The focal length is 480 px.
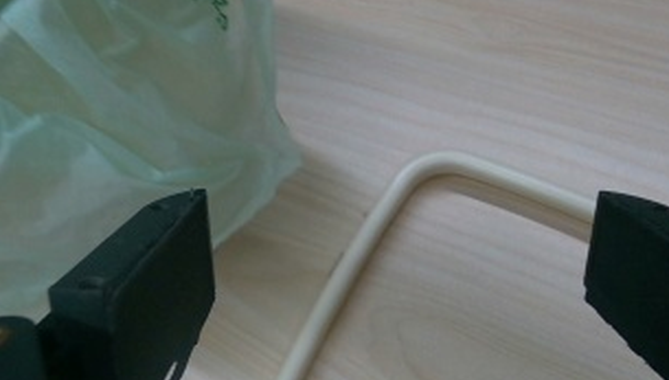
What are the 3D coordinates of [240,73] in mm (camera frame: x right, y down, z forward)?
(-34, -42, 173)

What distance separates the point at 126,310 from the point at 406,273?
0.534ft

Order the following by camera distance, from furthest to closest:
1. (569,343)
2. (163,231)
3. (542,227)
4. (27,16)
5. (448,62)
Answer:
1. (448,62)
2. (542,227)
3. (569,343)
4. (27,16)
5. (163,231)

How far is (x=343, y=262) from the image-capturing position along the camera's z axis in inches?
8.75

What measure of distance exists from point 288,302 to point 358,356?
0.137 ft

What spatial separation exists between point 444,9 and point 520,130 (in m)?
0.091

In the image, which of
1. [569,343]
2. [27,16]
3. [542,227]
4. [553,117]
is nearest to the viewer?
[27,16]

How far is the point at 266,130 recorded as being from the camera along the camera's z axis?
0.185 meters

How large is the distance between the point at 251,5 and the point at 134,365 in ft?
0.454

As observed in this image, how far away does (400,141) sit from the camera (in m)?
0.245

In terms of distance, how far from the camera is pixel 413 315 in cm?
20.8

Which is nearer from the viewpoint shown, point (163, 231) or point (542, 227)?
point (163, 231)

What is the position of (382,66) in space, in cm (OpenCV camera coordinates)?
(2.8, -6.9, 26.7)

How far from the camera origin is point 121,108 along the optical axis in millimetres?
142

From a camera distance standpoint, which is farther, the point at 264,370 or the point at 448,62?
the point at 448,62

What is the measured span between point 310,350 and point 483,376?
0.244ft

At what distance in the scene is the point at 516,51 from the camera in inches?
9.85

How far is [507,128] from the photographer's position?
0.233 m

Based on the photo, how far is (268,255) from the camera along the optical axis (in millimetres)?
236

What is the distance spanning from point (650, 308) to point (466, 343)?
12.6cm

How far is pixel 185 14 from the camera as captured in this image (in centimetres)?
15.3

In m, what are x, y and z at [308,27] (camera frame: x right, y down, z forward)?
(-0.016, -0.100, 0.294)
